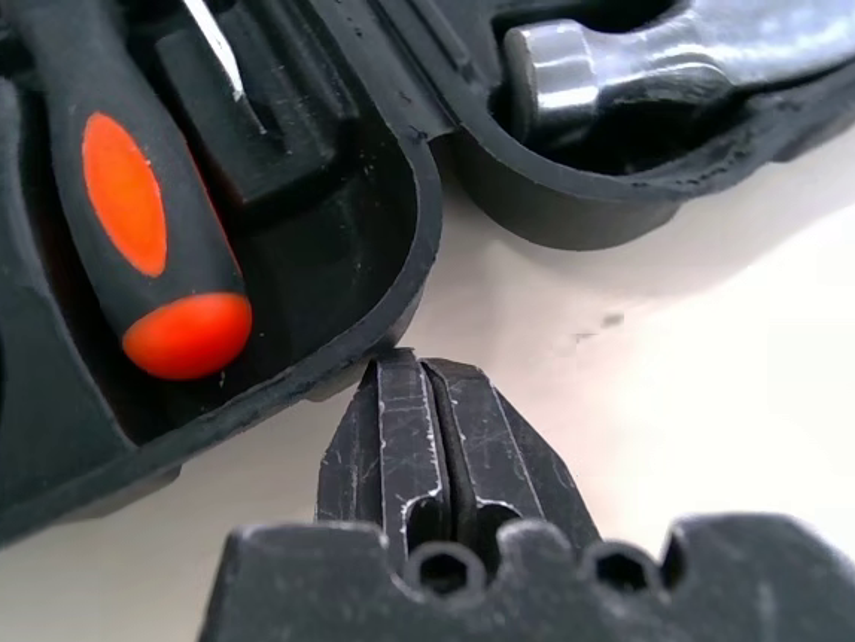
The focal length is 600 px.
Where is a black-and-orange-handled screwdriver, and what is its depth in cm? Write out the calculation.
Pixel: (155, 253)
Opposite edges: (63, 205), (189, 151)
Size in pixels = sqrt((189 - 63)^2 + (205 - 151)^2) = 137 px
True size: about 2.3 cm
Distance from the camera = focal length * true size / size in pixels = 600 * 2.3 / 137 = 10.1 cm
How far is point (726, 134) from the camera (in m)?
0.110
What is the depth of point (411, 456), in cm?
7.0
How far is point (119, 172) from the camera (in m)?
0.097
